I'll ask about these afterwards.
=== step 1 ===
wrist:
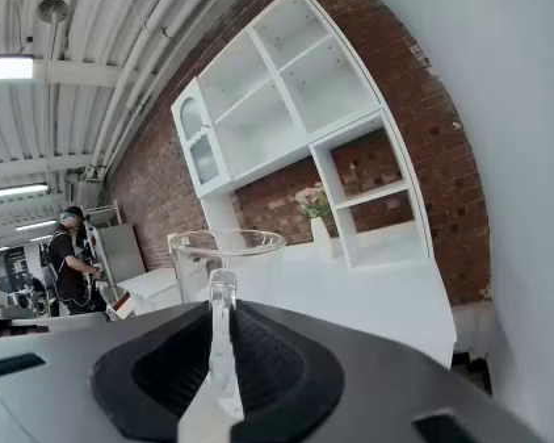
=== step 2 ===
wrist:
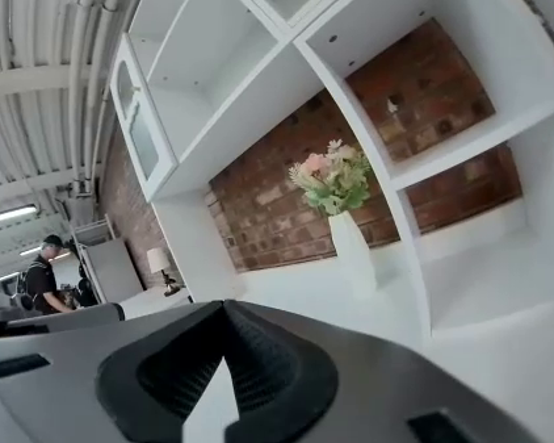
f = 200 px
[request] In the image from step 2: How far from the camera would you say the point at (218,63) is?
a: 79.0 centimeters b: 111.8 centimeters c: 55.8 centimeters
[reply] c
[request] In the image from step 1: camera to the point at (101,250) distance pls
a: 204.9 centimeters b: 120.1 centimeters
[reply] a
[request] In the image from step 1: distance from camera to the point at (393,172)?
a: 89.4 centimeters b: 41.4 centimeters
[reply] a
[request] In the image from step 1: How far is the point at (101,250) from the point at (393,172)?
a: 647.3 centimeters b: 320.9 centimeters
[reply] b
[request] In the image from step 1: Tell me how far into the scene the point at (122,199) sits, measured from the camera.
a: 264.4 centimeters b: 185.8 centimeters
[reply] a
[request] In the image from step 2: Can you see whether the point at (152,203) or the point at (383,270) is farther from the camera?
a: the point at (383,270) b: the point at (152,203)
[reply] b
